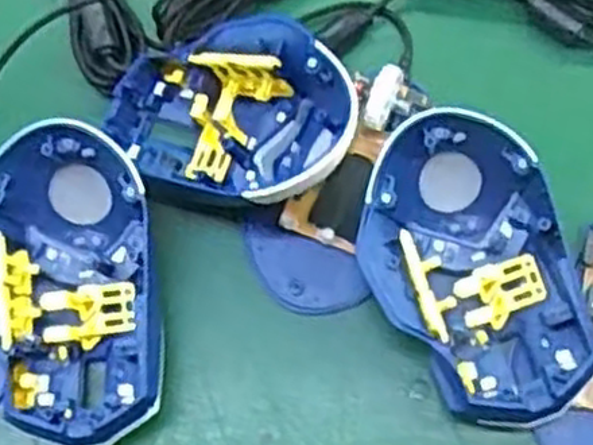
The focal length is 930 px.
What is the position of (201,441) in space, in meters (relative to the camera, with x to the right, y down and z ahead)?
(-0.038, 0.087, 0.370)

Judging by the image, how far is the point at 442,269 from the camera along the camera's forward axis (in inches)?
14.70

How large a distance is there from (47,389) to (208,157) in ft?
0.37

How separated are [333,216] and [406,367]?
69 millimetres

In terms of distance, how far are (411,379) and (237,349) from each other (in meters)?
0.07

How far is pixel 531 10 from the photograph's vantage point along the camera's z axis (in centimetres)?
41.0

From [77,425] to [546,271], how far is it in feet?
0.62

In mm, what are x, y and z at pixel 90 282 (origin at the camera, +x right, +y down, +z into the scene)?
(-82, 24, 378)

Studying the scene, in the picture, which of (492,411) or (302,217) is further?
(302,217)

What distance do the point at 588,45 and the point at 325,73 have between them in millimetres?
129

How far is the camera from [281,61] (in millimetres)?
368

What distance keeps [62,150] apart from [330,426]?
0.499 feet

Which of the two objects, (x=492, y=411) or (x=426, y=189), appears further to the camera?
(x=426, y=189)

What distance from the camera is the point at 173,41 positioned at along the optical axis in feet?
1.32

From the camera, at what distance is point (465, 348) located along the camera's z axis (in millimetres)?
363

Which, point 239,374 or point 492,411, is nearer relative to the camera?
point 492,411

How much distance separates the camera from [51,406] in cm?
35.6

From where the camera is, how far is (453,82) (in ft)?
1.36

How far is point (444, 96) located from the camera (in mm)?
412

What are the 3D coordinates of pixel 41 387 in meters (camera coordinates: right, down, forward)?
(-0.099, 0.064, 0.365)

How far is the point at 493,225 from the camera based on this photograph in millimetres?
375
